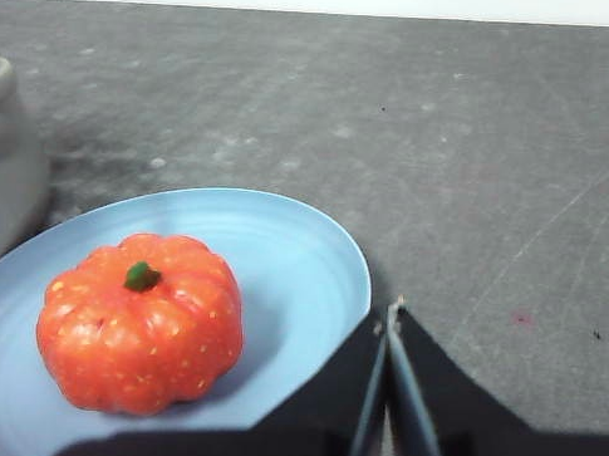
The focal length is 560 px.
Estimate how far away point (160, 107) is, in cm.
51.9
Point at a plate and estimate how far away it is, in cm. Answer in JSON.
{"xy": [298, 264], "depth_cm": 32.6}
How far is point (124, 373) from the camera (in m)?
0.216
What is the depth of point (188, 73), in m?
0.589
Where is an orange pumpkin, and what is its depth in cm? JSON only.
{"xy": [140, 325], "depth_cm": 22.0}
